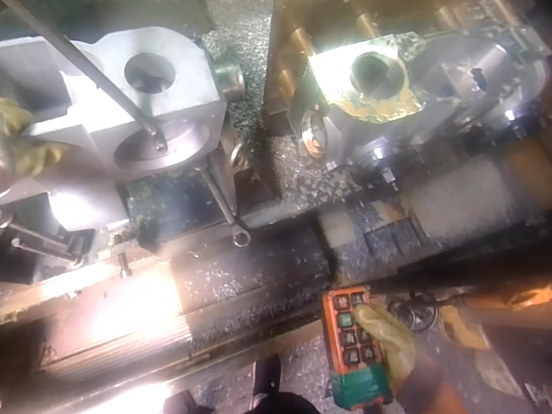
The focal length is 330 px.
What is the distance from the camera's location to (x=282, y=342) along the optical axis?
0.887 metres

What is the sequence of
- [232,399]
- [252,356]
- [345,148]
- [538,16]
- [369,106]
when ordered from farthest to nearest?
[232,399] > [538,16] > [252,356] > [345,148] > [369,106]

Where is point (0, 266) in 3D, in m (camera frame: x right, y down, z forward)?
(-0.586, 0.126, 0.672)

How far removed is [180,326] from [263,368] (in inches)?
17.52

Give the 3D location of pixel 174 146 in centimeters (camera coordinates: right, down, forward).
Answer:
(-18.6, -11.0, 59.6)

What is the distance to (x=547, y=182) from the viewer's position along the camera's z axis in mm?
1379

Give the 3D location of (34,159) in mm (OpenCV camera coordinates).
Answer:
(-289, -56, 380)

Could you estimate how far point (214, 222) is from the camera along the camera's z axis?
2.671 feet

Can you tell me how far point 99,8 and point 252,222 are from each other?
4.027ft

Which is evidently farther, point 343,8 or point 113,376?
point 113,376

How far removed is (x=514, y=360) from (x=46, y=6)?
6.384 feet

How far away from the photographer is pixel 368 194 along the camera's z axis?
1425 mm

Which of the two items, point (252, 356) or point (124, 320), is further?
point (124, 320)

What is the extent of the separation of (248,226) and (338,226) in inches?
25.77

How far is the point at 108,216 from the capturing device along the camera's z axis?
60.0cm

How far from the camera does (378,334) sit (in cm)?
46.6

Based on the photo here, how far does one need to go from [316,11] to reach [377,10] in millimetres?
128

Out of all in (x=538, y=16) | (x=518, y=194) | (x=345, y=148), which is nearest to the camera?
(x=345, y=148)

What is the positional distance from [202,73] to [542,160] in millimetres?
1454

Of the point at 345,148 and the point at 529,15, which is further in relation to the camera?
the point at 529,15

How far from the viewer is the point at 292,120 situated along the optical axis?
1.997ft

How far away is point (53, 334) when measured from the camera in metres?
0.967

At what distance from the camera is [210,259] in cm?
105.6
